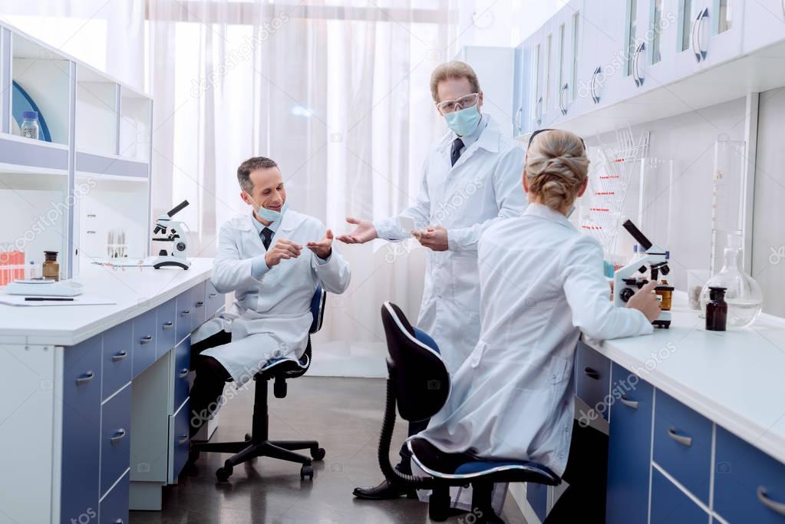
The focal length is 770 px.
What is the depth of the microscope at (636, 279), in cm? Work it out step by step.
Edge pixels: (626, 219), (666, 328)
Physical size: about 31.1 cm
Size in pixels = sqrt((666 - 626)^2 + (328 - 219)^2) = 116 px
Distance = focal length * physical size / size in pixels = 770 * 31.1 / 116 = 206.4 cm
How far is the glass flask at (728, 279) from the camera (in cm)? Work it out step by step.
Edge pixels: (731, 233), (731, 328)
Physical size: about 25.0 cm
Size in pixels = 328 - 233 = 95 px
Distance = focal length * physical size / size in pixels = 770 * 25.0 / 95 = 202.6 cm
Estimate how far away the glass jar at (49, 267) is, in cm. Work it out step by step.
Edge pixels: (51, 250), (50, 279)
Physical size: about 9.6 cm
Size in pixels = sqrt((51 - 50)^2 + (279 - 250)^2) = 29 px
Distance = focal length * physical size / size in pixels = 770 * 9.6 / 29 = 254.9 cm
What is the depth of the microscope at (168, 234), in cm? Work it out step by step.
Edge pixels: (185, 199), (185, 270)
Physical size: about 30.8 cm
Size in pixels = 270 - 199 = 71 px
Distance = focal length * physical size / size in pixels = 770 * 30.8 / 71 = 334.0 cm
